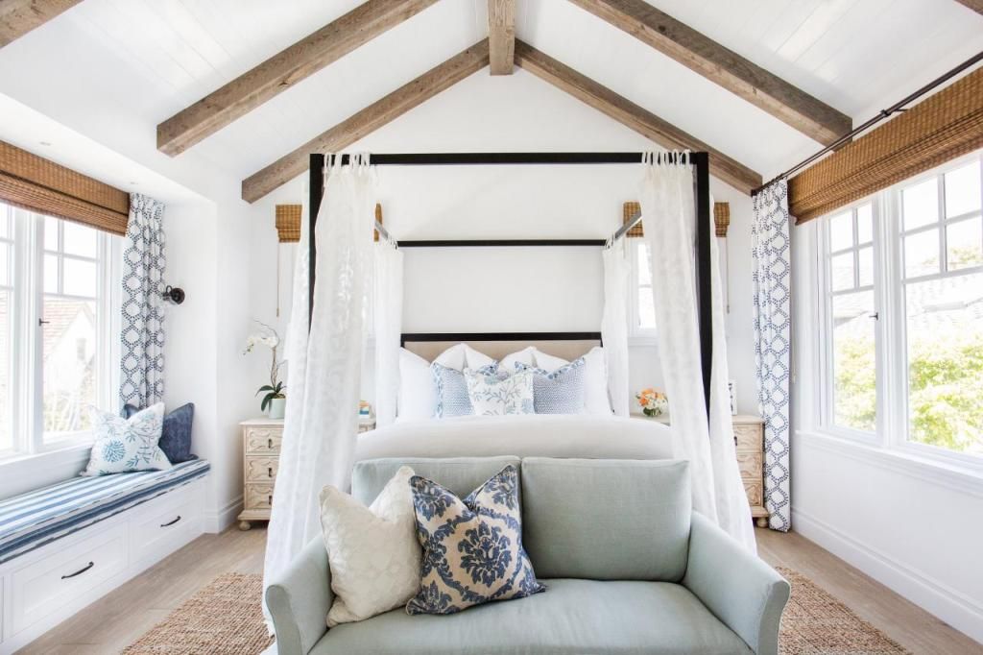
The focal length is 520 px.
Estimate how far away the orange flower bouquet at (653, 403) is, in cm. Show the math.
Edge pixels: (637, 403), (667, 403)
Actual size ≈ 21.5 cm
Size in the image = 667 - 637 = 30 px
Distance from the camera = focal length × actual size / size in the image = 520 × 21.5 / 30 = 372.7 cm
